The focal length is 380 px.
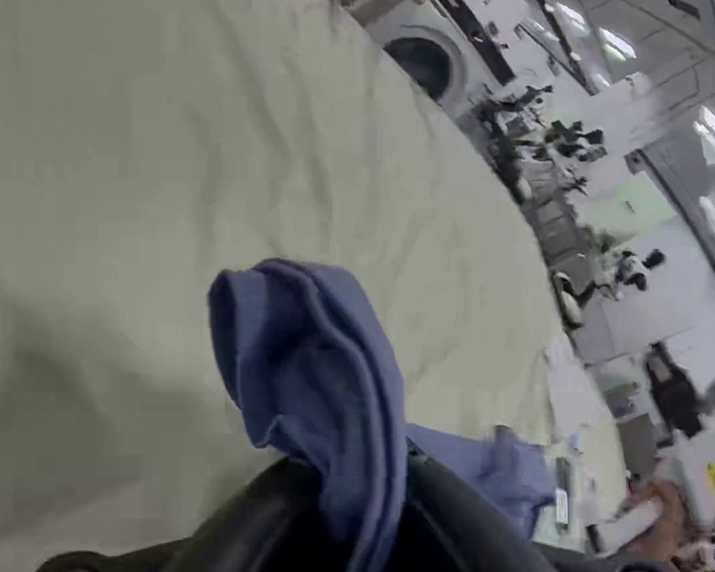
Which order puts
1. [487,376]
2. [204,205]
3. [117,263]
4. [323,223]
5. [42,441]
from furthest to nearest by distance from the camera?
[487,376], [323,223], [204,205], [117,263], [42,441]

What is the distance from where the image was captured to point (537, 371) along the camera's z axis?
0.740 meters

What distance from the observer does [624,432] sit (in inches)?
114.86

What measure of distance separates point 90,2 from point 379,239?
38.8 centimetres

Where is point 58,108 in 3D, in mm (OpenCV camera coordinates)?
(-194, -112, 174)

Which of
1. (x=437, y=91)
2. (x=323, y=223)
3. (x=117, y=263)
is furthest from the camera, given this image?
(x=437, y=91)

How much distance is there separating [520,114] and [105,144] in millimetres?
7453

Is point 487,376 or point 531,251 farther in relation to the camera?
point 531,251

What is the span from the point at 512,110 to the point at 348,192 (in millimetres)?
7066

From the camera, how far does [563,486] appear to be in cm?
64.3

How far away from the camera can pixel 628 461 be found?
2.758 m

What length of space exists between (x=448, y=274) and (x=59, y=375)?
496mm

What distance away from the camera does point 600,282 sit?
377.6 centimetres

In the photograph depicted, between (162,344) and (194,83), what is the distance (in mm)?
231

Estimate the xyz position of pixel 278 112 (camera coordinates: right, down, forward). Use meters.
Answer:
(-0.084, -0.183, 0.365)

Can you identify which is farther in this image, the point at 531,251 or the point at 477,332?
the point at 531,251

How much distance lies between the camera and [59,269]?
0.159 m

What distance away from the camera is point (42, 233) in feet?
0.507

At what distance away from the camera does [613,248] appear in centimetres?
395.5

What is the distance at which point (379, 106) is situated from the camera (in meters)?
0.607

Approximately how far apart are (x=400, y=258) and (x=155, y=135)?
0.308 m

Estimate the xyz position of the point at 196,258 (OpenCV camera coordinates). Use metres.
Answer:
(-0.107, -0.017, 0.236)

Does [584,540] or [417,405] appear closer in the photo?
[417,405]
